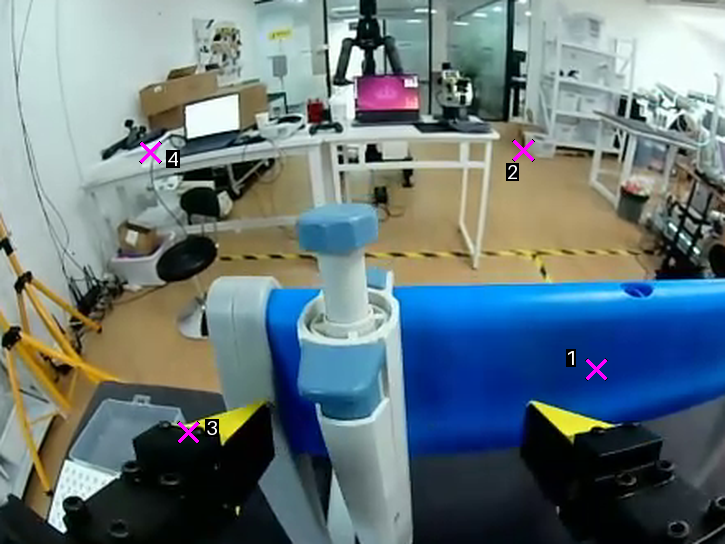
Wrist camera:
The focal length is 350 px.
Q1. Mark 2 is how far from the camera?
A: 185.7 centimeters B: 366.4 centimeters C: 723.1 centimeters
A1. B

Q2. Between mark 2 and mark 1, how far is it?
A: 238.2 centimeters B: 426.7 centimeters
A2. B

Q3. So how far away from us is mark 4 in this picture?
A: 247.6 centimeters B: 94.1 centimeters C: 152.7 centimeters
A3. C

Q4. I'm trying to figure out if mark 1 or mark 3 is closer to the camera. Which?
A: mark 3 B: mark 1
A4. A

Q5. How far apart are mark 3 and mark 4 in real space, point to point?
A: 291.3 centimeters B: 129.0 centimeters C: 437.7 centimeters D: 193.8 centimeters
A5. D

